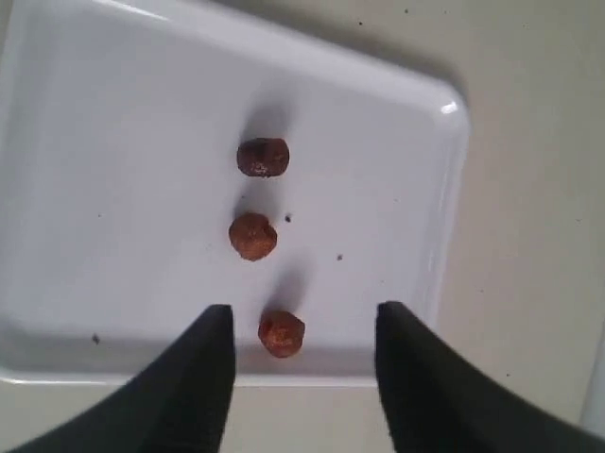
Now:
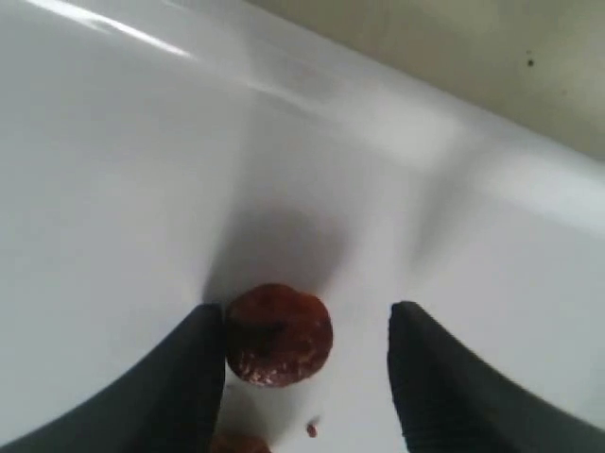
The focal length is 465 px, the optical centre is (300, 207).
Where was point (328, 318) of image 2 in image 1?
[287, 149]
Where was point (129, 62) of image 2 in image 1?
[177, 37]
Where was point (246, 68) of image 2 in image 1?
[228, 35]
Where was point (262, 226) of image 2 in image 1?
[246, 112]
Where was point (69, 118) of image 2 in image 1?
[153, 64]
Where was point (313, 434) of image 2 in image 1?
[289, 221]
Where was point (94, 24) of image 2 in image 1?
[160, 21]
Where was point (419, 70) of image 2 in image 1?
[308, 31]
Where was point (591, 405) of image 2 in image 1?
[437, 206]
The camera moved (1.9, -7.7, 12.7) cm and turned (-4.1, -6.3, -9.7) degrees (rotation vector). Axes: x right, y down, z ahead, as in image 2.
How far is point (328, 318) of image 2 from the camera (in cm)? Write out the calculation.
In image 1: (287, 149)
Lens distortion: small
Corrected for the turn = (287, 149) rotated by (4.1, 6.3, 9.7) degrees = (351, 118)
Disparity in y = 118 - 318 = -200 px
Pixels from centre = 118 - 207 = -89 px
Depth = (focal length · move down - pixels from centre · move ahead) / disparity = (465 · (-7.7) - (-89) · 12.7) / (-200) = (-3580.5 - (-1130.3)) / (-200) = -2450.2 / (-200) = 12.3 cm
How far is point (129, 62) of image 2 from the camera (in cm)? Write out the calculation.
In image 1: (177, 37)
Lens distortion: small
Corrected for the turn = (177, 37) rotated by (4.1, 6.3, 9.7) degrees = (261, -12)
Disparity in x = 261 - 129 = 132 px
Pixels from centre = 261 - 300 = -39 px
Depth = (focal length · move right - pixels from centre · move ahead) / disparity = (465 · 1.9 - (-39) · 12.7) / 132 = (883.5 - (-495.3)) / 132 = 1378.8 / 132 = 10.4 cm
